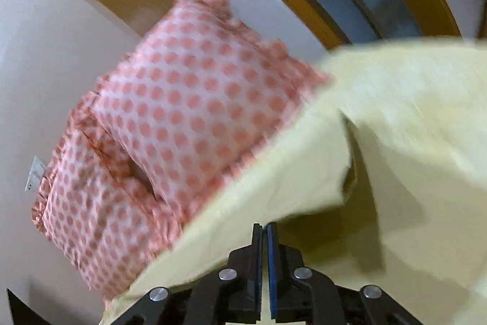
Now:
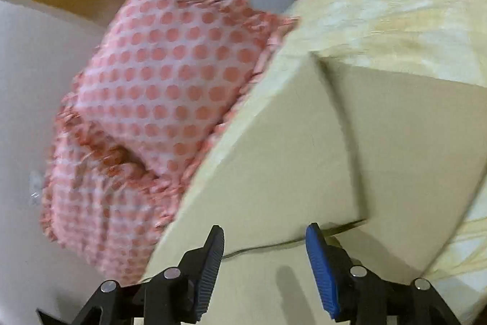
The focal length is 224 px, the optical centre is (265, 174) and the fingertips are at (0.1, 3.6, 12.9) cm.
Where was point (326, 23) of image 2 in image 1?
[361, 89]
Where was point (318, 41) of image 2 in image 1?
[351, 106]
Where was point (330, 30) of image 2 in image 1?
[363, 97]
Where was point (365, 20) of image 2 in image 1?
[400, 95]
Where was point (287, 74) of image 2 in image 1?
[315, 134]
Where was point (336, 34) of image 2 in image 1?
[369, 103]
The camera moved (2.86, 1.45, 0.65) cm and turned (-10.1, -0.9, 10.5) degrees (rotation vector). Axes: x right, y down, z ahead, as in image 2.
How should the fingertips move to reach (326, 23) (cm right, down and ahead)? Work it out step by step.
Match in image 1: (361, 89)
Lens distortion: too large to triangulate
Depth: about 23.6 cm
Right of the camera: about 8.0 cm
Down from the camera: about -19.8 cm
From the fingertips = (right, down, depth) - fingertips = (8.0, -19.8, 23.6) - (0.1, 3.6, 12.9) = (7.9, -23.4, 10.7) cm
Would the fingertips close on that exact spot? no
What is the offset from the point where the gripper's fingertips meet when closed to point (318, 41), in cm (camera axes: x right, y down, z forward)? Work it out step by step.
Match in image 1: (351, 106)
Lens distortion: significant, but it mostly cancels in the depth
Without the rotation = (351, 106) rotated by (10.1, 0.9, -10.5) degrees = (343, 43)
Disparity in x = 343 - 318 = 25 px
Pixels from centre = 343 - 265 = 78 px
Depth = (focal length * move right - pixels from centre * move ahead) / disparity = (224 * 2.86 - 78 * 0.65) / 25 = (640.64 - 50.7) / 25 = 589.94 / 25 = 23.6 cm
Right of the camera: about 6.6 cm
Down from the camera: about -16.4 cm
From the fingertips = (right, down, depth) - fingertips = (6.6, -16.4, 23.6) - (0.1, 3.6, 12.9) = (6.5, -20.0, 10.7) cm
Would the fingertips close on that exact spot? no
